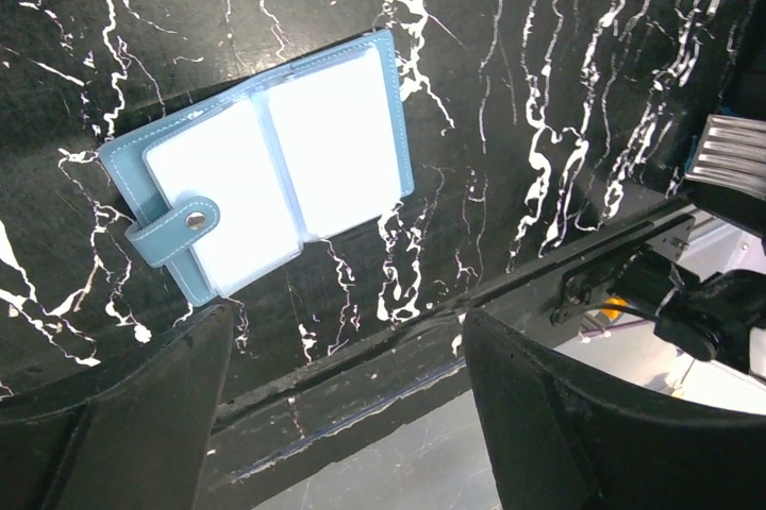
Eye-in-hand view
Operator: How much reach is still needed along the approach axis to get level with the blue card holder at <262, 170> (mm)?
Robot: 109
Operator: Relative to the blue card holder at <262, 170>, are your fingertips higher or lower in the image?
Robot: Lower.
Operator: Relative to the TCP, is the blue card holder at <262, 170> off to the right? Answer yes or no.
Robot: No.
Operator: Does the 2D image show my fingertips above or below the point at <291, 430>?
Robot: Above.
